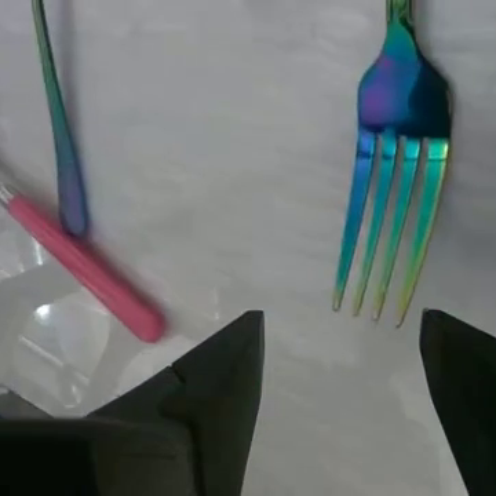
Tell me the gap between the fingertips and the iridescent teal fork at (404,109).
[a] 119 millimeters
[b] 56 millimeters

[b] 56 millimeters

